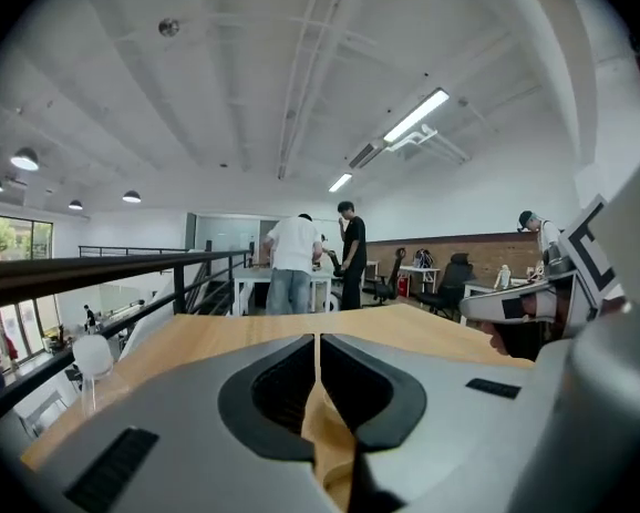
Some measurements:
(1) From the camera, how far is point (x=404, y=348)?
a. 0.5 m
b. 1.6 m
c. 0.9 m
d. 3.0 m
Solution: a
(2) is the camera less than 5 m away from point (x=448, y=206)
a. No
b. Yes
Solution: b
(3) Say which is more distant from the camera: point (x=272, y=122) or point (x=213, y=255).
a. point (x=272, y=122)
b. point (x=213, y=255)
Solution: a
(4) distance from camera to point (x=220, y=174)?
a. 4.1 m
b. 6.2 m
c. 2.8 m
Solution: a
(5) From point (x=272, y=122), how far is point (x=393, y=298)?
a. 16.4 m
b. 7.8 m
c. 3.8 m
Solution: c
(6) What's the distance from my viewpoint to point (x=303, y=317)?
a. 0.4 m
b. 1.2 m
c. 0.7 m
Solution: c
(7) Guess how far point (x=393, y=298) is from the lens.
a. 1.1 m
b. 2.4 m
Solution: b
(8) How far is point (x=404, y=348) located from point (x=448, y=206)?
a. 12.9 m
b. 1.6 m
c. 6.5 m
d. 3.2 m
Solution: d
